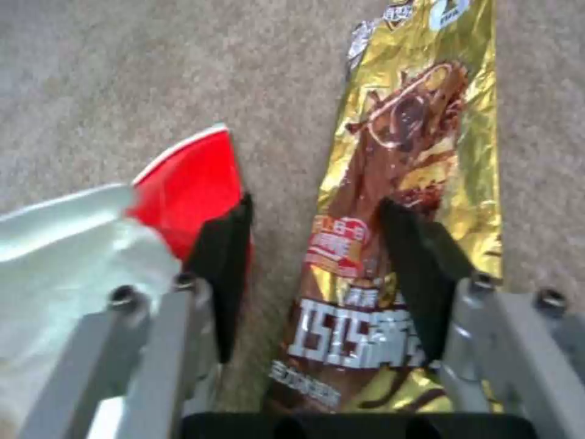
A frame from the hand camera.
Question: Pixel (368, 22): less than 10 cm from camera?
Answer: no

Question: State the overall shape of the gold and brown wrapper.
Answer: It is a long, flat, roughly rectangular strip.

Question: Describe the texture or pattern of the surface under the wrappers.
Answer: Fine, mottled speckles

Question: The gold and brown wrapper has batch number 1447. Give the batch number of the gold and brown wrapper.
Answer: 1447

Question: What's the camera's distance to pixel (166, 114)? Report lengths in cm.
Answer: Seen from the camera, pixel (166, 114) lies at a depth of 19.4 cm.

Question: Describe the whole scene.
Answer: A gold and brown snack wrapper lies on a speckled grey-beige surface, between the two black-tipped fingers of a gripper. To its left is a silvery piece of packaging with a bright red part.

